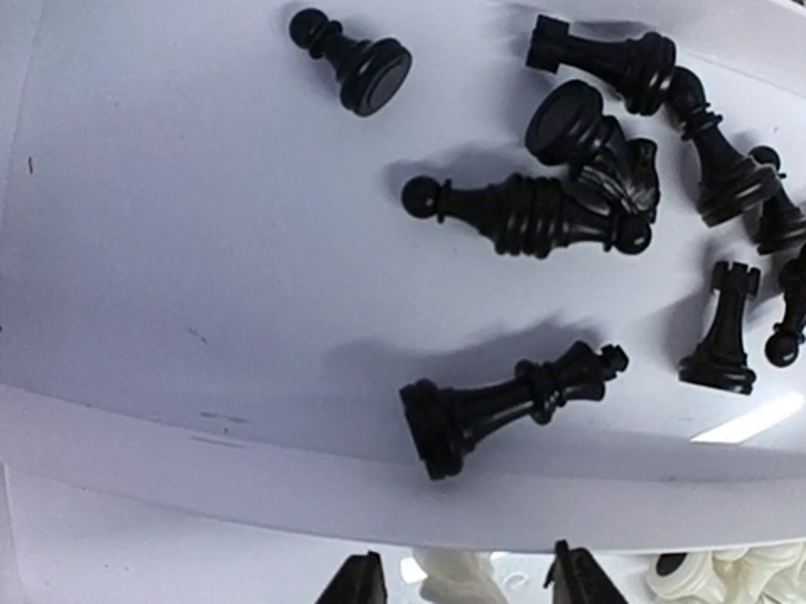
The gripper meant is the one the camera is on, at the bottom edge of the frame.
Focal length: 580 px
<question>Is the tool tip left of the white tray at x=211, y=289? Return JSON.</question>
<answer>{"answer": false}</answer>
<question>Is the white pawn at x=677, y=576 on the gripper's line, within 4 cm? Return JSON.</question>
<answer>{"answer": false}</answer>
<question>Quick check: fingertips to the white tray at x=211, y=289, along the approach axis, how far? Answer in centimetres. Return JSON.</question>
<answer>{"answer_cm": 3.5}</answer>
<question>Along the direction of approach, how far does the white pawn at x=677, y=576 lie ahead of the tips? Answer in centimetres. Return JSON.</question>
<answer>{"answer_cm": 1.5}</answer>
